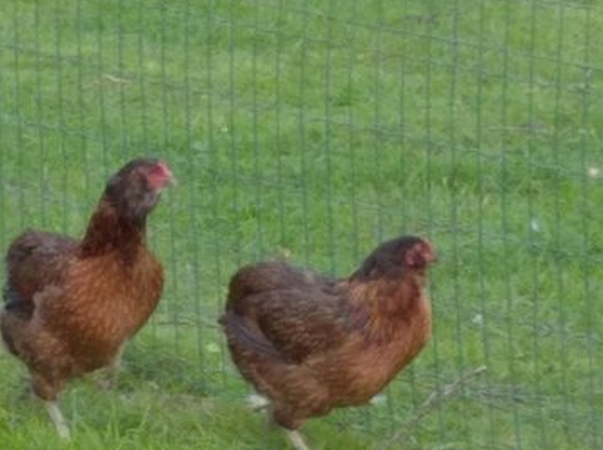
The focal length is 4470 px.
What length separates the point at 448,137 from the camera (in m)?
18.5

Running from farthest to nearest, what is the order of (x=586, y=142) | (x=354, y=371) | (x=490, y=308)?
(x=586, y=142) > (x=490, y=308) > (x=354, y=371)

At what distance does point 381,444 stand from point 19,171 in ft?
13.3

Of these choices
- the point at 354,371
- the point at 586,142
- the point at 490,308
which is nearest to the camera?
the point at 354,371

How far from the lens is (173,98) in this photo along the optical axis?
65.1 feet

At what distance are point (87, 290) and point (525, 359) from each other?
187 cm

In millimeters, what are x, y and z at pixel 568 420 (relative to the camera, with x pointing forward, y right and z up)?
(13543, 809, -593)

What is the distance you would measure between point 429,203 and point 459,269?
1.02 meters

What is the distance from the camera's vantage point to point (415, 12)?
861 inches

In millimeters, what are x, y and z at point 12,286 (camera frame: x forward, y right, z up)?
(13777, -891, -191)

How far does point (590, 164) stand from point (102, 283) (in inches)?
206

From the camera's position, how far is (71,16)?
21.2 m

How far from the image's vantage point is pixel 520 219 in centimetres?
1707

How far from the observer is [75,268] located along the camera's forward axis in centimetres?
1336

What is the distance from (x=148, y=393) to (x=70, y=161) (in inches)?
163

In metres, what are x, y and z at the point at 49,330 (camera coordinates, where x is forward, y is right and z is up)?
(13.30, -0.75, -0.32)

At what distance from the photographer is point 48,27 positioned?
2157cm

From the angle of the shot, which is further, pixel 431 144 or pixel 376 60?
pixel 376 60

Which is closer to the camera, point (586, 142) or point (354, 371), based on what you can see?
point (354, 371)

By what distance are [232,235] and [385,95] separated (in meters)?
3.17

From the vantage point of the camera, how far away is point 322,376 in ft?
42.0

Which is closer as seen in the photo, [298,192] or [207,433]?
[207,433]

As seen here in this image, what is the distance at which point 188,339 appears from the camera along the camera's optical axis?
15.2 meters
